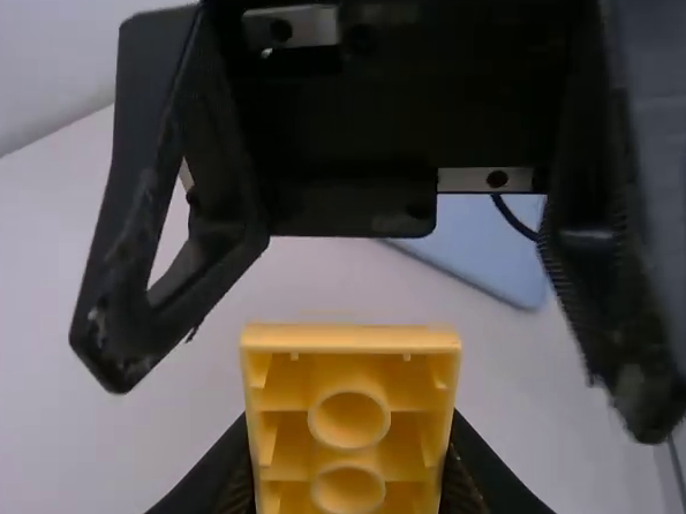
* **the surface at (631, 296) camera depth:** 6.1 cm
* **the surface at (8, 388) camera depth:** 28.3 cm
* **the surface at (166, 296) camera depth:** 8.1 cm
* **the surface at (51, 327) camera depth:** 31.9 cm
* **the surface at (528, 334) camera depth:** 46.9 cm
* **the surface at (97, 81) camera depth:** 51.7 cm
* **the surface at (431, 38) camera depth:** 10.2 cm
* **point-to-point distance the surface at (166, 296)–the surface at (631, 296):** 7.4 cm
